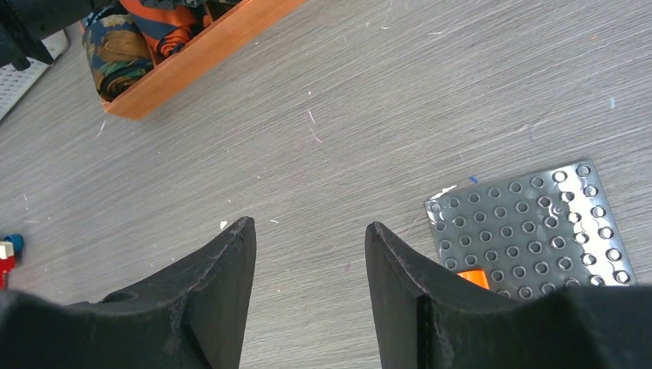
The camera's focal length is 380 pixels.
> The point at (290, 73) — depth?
0.396 meters
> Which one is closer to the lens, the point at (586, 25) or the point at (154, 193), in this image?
the point at (586, 25)
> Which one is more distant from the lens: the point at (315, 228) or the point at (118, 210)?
the point at (118, 210)
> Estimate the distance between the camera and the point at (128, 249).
0.465 meters
